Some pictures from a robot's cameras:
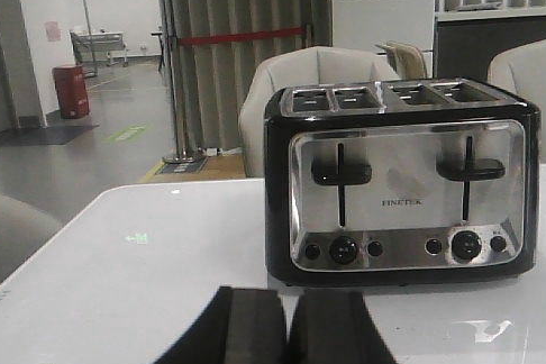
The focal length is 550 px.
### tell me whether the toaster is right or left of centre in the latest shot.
right

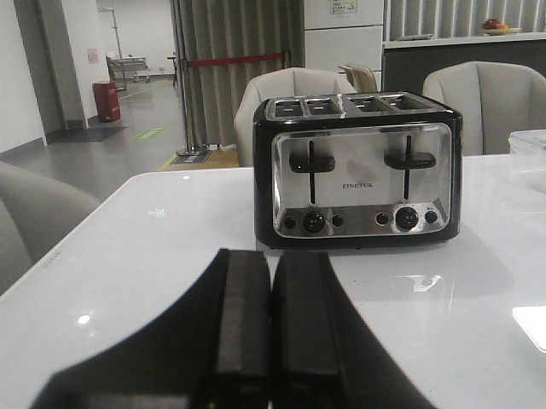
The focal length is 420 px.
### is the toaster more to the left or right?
right

